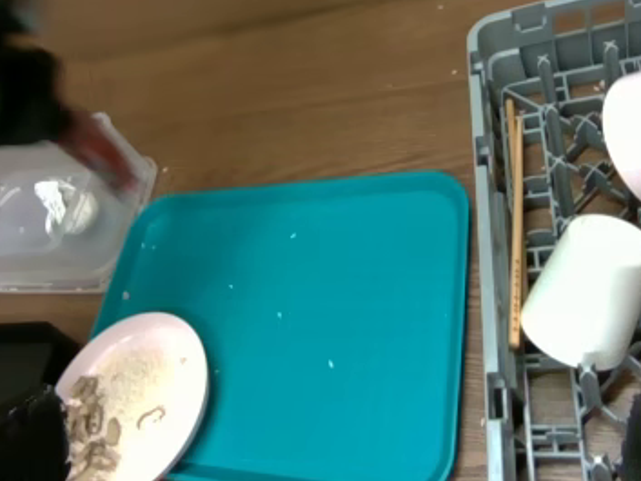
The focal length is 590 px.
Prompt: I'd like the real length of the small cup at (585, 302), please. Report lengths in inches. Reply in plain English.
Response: End to end, the small cup at (585, 302) spans about 4.0 inches.

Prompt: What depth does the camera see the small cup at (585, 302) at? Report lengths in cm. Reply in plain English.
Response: The small cup at (585, 302) is at a depth of 37.7 centimeters.

